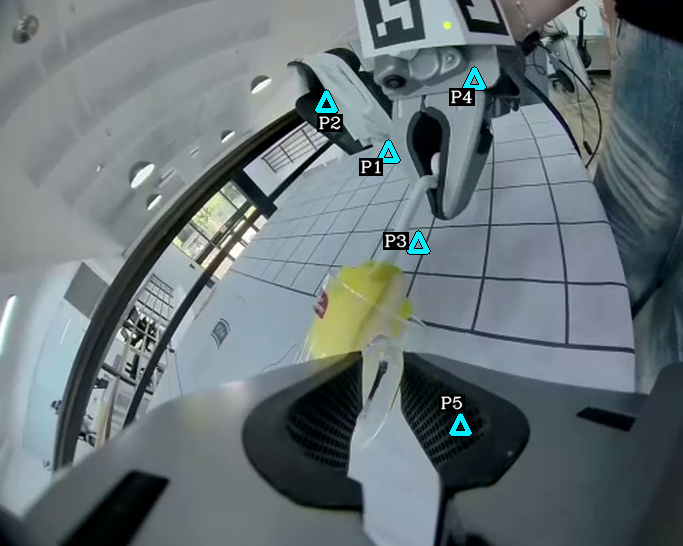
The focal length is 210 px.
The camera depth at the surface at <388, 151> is 48.1 cm.
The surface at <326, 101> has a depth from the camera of 61.0 cm.
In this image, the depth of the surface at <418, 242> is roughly 22.5 cm.
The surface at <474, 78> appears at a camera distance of 7.8 cm.
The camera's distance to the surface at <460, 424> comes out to 5.3 cm.
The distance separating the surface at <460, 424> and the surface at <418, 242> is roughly 19.9 cm.
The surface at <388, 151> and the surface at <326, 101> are 37.0 cm apart.
